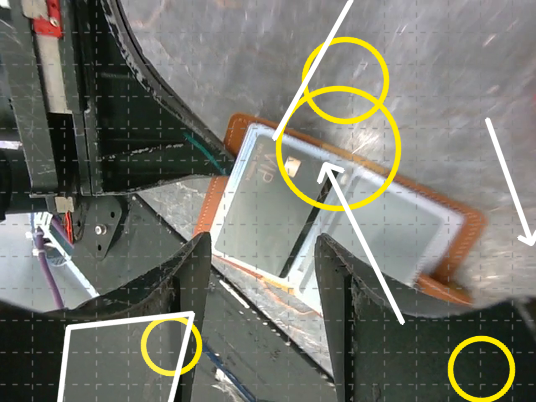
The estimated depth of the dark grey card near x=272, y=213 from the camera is 20.7 cm.
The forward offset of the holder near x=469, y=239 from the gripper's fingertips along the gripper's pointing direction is 1.5 cm.
